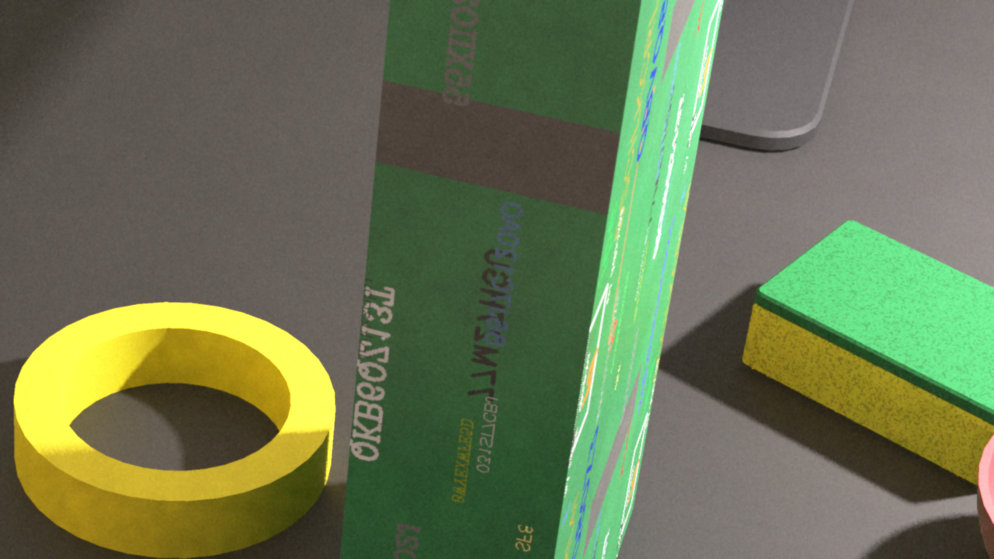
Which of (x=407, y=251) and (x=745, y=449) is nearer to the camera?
(x=407, y=251)

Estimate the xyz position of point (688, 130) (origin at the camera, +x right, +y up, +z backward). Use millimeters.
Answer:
(54, 42, -703)

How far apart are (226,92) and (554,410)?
47.0 centimetres

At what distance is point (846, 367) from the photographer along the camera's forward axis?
0.873 meters

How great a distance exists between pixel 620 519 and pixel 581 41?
0.963 feet

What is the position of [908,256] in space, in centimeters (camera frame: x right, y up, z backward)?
(15.2, 0.8, -91.4)

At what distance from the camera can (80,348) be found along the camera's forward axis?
2.734 ft

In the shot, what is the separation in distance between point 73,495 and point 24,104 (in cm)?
26.2

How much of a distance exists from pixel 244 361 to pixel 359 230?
116 millimetres

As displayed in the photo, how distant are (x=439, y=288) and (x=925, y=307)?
0.357 m

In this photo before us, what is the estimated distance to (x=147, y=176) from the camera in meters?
0.965

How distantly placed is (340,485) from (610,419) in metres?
0.178

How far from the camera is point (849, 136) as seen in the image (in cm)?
104.5

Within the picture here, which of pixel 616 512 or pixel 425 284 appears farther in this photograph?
pixel 616 512

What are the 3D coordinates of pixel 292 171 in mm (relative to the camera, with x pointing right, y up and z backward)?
(-81, 43, -979)

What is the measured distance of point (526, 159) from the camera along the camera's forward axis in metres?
0.547

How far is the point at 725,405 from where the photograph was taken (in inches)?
34.82

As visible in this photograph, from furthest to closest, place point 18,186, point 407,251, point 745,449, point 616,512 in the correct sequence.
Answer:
point 18,186
point 745,449
point 616,512
point 407,251

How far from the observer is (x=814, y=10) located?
111.2cm

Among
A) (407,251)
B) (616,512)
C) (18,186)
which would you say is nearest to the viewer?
(407,251)

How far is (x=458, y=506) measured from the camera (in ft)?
1.990

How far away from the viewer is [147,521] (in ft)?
2.560

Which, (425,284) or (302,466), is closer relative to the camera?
(425,284)
